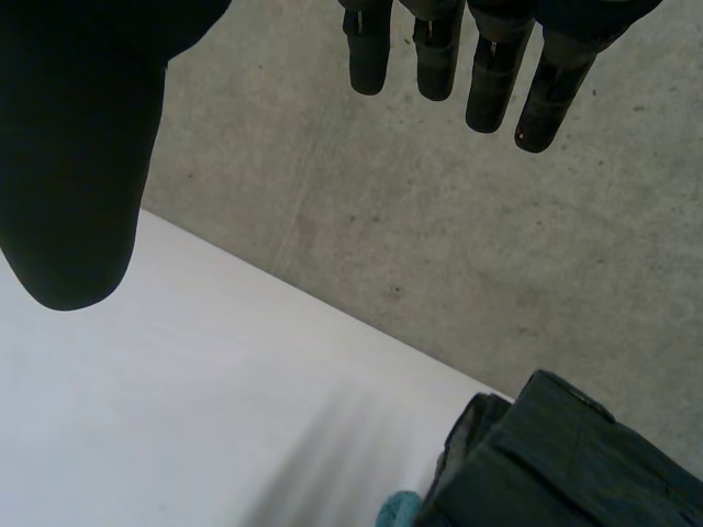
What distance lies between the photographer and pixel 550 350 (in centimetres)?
64.8

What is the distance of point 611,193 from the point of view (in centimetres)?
58.3

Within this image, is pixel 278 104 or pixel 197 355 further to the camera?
pixel 278 104

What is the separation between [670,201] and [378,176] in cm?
39.7

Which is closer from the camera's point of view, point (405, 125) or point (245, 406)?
point (245, 406)

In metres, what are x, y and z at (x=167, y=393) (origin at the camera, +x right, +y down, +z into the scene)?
(-0.169, 0.125, 0.404)

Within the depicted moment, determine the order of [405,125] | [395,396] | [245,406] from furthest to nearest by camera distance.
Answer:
[405,125], [395,396], [245,406]

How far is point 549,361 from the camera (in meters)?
0.65

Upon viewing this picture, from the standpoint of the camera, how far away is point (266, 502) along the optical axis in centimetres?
33.9

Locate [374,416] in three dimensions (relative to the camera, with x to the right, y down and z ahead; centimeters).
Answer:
(3.0, 18.0, 49.5)

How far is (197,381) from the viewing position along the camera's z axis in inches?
17.13

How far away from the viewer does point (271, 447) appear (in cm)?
39.3

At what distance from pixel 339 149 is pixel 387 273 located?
0.21m

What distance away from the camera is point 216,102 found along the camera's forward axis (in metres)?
0.73

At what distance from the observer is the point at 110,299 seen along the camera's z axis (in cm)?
51.0

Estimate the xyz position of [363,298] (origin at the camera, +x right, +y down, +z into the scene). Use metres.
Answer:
(0.026, 0.064, 0.723)

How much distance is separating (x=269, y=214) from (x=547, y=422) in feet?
1.96

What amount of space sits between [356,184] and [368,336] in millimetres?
241

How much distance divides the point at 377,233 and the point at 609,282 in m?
0.34

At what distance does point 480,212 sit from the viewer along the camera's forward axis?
2.100 ft

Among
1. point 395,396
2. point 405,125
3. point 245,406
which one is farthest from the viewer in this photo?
point 405,125

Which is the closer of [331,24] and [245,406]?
[245,406]

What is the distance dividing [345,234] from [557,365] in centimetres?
38.3
